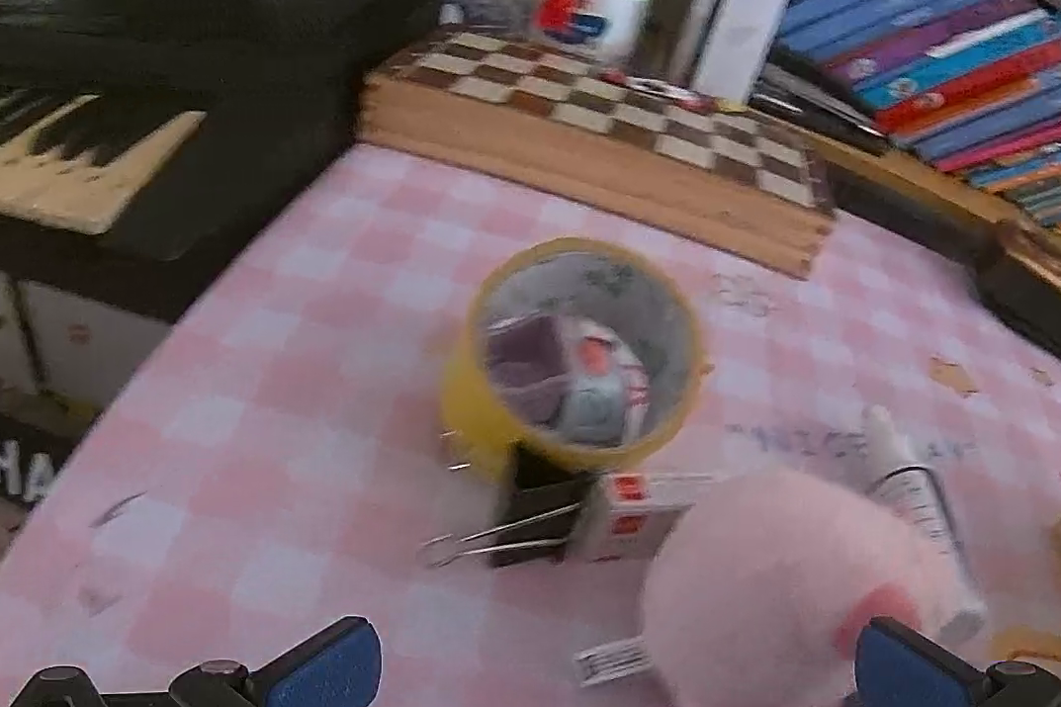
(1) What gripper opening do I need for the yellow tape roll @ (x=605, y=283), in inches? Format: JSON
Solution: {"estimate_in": 3.6}
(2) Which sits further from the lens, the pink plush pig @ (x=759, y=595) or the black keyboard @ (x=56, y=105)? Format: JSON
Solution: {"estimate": "black keyboard"}
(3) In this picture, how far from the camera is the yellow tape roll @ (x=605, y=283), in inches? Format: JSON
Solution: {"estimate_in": 10.8}
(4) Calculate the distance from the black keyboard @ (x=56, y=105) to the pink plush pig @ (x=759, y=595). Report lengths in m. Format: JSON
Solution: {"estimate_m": 0.483}
